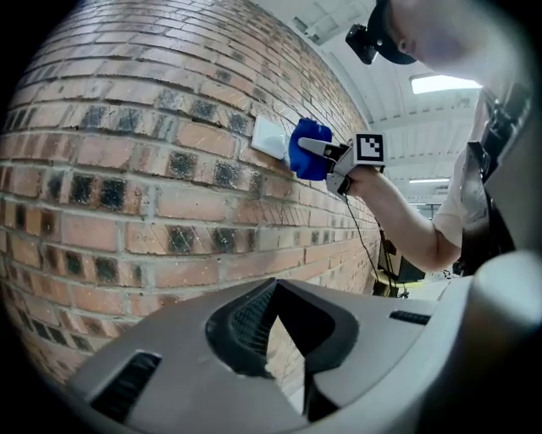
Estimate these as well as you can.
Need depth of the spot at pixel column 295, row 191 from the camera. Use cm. 35.3
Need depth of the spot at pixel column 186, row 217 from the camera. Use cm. 19.1
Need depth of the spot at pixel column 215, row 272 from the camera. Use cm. 22.3
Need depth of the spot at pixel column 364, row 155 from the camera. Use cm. 19.4
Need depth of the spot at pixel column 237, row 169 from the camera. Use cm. 24.6
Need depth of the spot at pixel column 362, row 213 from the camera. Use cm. 80.8
